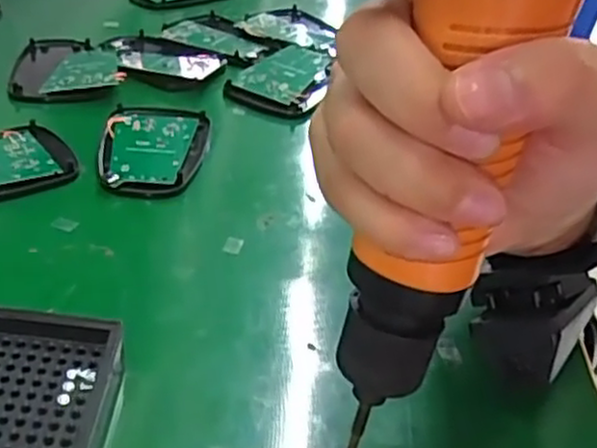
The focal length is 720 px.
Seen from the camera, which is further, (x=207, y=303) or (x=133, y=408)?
(x=207, y=303)

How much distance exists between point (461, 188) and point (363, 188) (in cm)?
2.3

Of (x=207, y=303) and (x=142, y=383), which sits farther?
(x=207, y=303)

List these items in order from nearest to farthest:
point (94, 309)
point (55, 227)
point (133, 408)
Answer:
1. point (133, 408)
2. point (94, 309)
3. point (55, 227)

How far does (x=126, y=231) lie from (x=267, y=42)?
10.45 inches

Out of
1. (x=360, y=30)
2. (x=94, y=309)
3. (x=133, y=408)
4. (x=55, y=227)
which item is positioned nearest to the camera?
(x=360, y=30)

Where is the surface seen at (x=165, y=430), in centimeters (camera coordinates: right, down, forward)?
(-5.0, 7.6, 26.5)

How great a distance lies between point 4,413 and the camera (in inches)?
9.60

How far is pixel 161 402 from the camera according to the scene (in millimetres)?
275

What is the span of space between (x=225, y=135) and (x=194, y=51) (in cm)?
11.9

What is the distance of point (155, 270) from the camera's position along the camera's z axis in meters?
0.339

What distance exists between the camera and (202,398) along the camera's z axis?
28.1 cm

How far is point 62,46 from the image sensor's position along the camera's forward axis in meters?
0.532

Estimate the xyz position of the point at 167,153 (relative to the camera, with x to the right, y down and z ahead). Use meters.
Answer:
(-0.078, -0.042, 0.414)

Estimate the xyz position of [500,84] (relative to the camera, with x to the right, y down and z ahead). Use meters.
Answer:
(0.041, -0.029, 0.155)

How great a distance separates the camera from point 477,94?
154 millimetres

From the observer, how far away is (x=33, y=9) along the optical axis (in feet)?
2.105

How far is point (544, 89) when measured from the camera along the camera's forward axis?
0.511ft

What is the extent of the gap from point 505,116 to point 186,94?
35.5cm

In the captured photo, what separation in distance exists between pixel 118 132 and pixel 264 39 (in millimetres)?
195

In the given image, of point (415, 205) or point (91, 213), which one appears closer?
point (415, 205)

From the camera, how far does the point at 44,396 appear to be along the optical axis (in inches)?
9.95

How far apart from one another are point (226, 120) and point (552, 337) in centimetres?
26.4
